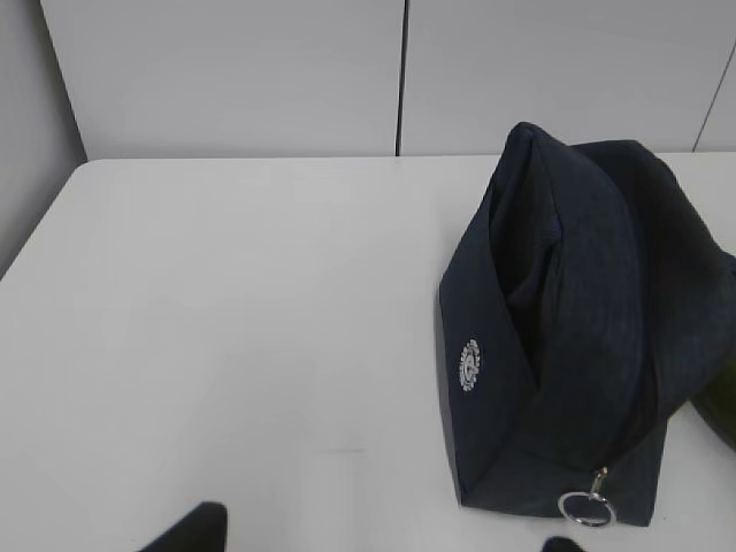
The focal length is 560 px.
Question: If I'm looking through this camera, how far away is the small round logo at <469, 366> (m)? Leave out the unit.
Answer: 0.406

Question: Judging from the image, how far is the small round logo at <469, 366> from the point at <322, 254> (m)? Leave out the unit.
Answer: 0.225

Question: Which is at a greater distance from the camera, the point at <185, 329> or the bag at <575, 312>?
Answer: point at <185, 329>

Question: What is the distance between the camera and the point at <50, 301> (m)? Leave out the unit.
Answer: 0.538

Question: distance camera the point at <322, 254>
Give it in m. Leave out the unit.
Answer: 0.579

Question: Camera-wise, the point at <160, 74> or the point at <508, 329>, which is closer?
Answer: point at <508, 329>

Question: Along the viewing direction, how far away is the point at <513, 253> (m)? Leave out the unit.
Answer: 0.393

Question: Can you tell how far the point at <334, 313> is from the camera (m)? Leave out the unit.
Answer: 0.518

